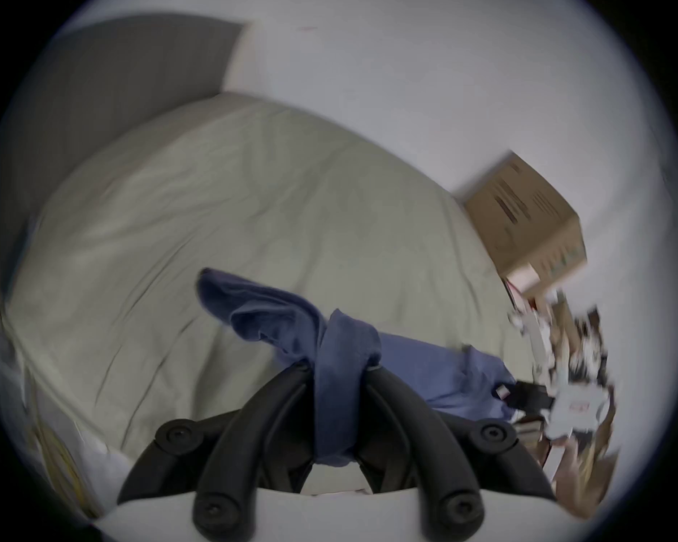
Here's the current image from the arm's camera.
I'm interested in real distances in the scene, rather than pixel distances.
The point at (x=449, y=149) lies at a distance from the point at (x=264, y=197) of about 104.2 cm.
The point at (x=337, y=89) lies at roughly 68.6 cm from the camera.
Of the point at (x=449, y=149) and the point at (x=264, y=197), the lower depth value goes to the point at (x=264, y=197).
